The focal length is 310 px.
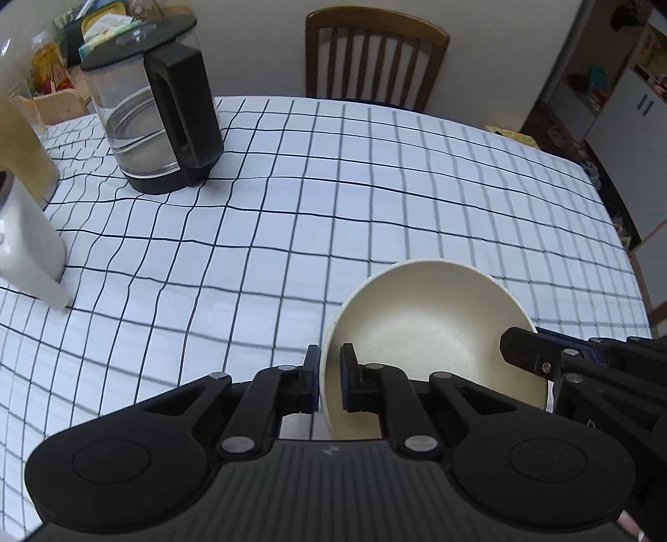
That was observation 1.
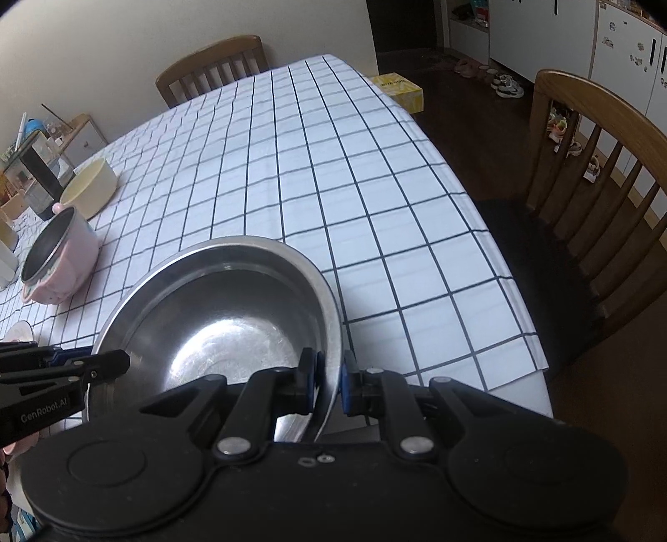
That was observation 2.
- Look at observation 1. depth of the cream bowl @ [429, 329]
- Maybe 16.8 centimetres.
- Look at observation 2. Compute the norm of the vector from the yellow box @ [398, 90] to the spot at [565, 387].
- Best guess: 122.6 centimetres.
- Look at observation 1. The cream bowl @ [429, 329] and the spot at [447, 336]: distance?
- It comes to 1.1 centimetres.
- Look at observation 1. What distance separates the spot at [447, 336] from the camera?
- The spot at [447, 336] sits about 16.6 centimetres away.
